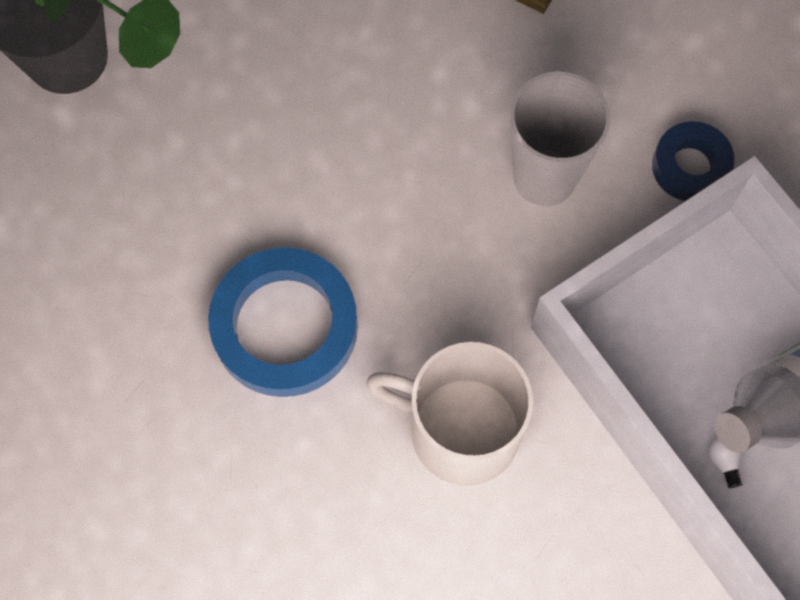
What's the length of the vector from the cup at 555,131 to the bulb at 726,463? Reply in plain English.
Straight-line distance, the cup at 555,131 to the bulb at 726,463: 29 cm.
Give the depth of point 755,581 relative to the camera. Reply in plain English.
Point 755,581 is at a depth of 87 cm.
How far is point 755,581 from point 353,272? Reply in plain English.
The distance separating point 755,581 and point 353,272 is roughly 38 cm.
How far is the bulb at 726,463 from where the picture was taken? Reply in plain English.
Looking through the camera, the bulb at 726,463 is about 94 cm away.
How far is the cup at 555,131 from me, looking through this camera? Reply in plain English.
In camera coordinates, the cup at 555,131 has a depth of 102 cm.
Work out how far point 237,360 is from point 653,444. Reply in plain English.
In the real scene, point 237,360 and point 653,444 are separated by 31 cm, point to point.
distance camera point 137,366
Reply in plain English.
Point 137,366 is at a depth of 99 cm.
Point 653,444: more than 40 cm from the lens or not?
yes
